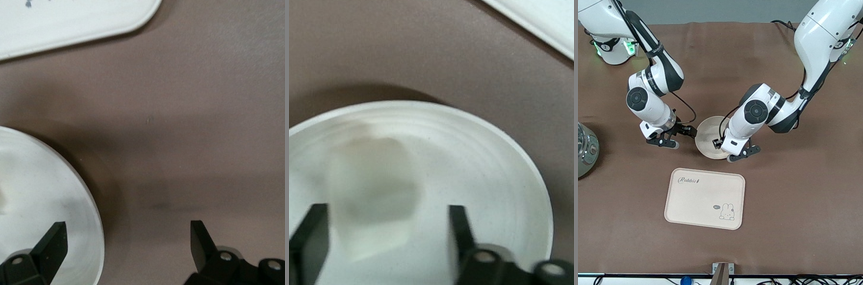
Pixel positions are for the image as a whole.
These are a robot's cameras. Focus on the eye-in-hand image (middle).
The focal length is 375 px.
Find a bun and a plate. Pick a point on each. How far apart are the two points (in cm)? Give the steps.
Bun: pixel (374, 195), depth: about 19.6 cm
Plate: pixel (514, 180), depth: about 21.4 cm
Offset in the image plane: about 7.9 cm
Depth offset = 21.4 - 19.6 = 1.8 cm
Total distance = sqrt(offset in the image plane^2 + depth offset^2) = sqrt(7.9^2 + 1.8^2) = 8.1 cm
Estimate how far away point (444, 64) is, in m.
0.198
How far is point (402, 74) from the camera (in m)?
0.195
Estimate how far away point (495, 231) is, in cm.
22.9
